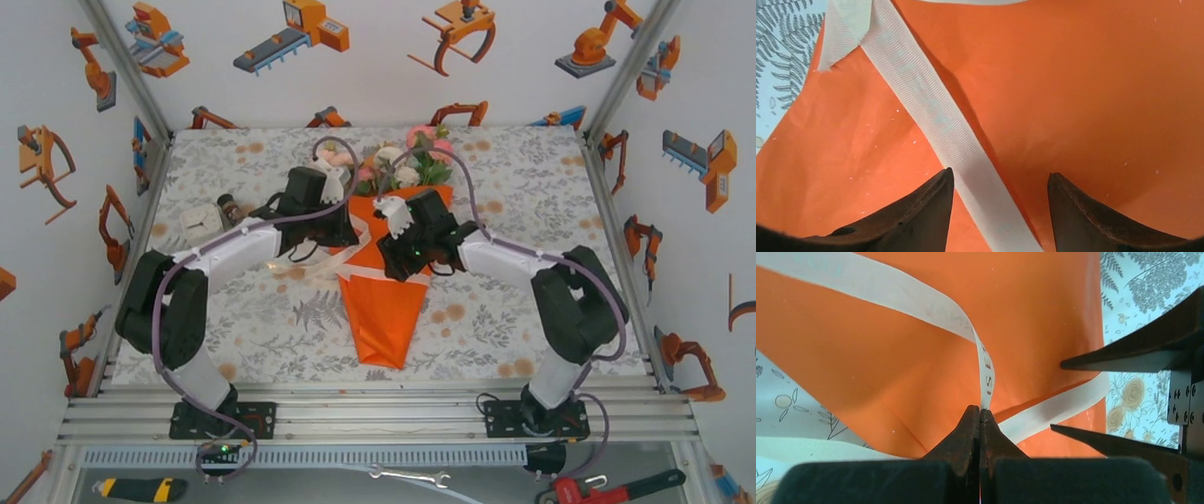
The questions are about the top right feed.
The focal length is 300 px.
Sideways distance, fingertips to the ribbon near <921, 102>? Answer: Left: 4.1 cm.
For this image, determine the depth of the ribbon near <921, 102>. Answer: 15.7 cm.
